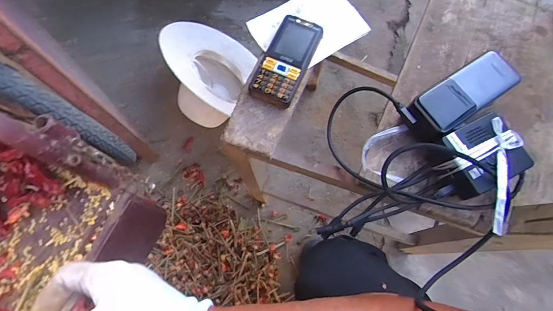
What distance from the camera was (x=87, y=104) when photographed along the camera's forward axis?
565 millimetres

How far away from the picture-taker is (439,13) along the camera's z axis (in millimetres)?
461

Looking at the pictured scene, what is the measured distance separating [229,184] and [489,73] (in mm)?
608

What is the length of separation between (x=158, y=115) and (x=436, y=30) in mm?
721

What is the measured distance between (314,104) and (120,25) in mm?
642

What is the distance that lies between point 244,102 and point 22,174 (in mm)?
303

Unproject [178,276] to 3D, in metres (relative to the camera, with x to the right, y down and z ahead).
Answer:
(-0.208, 0.256, 0.695)

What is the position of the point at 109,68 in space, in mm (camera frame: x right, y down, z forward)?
(-477, -249, 941)

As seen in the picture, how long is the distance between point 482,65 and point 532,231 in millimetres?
189

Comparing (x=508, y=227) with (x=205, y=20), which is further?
(x=205, y=20)

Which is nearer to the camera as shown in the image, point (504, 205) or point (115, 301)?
point (115, 301)

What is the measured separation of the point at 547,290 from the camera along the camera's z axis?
73.0cm

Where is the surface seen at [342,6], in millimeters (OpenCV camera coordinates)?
(96, -215, 475)

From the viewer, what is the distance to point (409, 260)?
0.757m

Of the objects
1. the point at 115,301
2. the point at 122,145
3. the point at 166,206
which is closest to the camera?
the point at 115,301

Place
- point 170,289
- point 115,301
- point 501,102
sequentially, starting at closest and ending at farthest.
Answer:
point 115,301 → point 170,289 → point 501,102

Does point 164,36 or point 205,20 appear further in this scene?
point 205,20

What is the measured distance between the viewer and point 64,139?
1.052 ft

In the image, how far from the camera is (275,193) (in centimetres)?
69.2

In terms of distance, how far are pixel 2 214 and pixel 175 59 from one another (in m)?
0.414

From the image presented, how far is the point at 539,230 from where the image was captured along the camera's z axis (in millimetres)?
336

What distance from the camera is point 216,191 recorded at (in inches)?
32.60

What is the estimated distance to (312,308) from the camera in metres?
0.283
